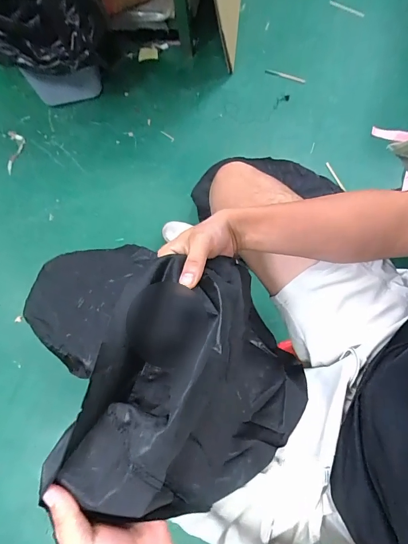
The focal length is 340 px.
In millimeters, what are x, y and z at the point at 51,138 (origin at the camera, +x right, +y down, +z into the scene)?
(-531, -464, 1282)

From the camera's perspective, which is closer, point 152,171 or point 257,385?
point 257,385

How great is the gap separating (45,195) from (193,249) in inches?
37.55

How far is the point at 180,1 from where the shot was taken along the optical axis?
127.8cm

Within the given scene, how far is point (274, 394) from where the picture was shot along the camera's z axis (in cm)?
49.3

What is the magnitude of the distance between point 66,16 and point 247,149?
67.3cm

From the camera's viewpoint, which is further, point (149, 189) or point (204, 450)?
point (149, 189)

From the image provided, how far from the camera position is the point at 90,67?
1144 mm

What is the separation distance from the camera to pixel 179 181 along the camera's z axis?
1.219 metres

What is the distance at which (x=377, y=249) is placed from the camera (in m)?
0.430

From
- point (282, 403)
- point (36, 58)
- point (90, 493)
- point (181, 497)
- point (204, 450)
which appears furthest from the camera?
point (36, 58)

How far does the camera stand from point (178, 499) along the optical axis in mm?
366

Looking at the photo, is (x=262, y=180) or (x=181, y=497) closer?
(x=181, y=497)

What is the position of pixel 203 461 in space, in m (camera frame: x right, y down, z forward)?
(0.001, 0.233, 0.406)

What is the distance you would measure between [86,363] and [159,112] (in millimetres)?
963

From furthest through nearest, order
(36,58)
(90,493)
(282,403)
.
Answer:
1. (36,58)
2. (282,403)
3. (90,493)

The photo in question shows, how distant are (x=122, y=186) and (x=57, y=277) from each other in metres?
0.500

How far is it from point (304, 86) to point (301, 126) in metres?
0.141

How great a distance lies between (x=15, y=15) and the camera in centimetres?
103.4

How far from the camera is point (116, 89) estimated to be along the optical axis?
1.321 metres

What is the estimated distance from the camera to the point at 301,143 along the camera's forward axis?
4.476 ft

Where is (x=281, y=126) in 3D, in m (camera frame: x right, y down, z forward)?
(0.292, -0.534, 1.282)

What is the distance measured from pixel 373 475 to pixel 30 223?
3.748ft
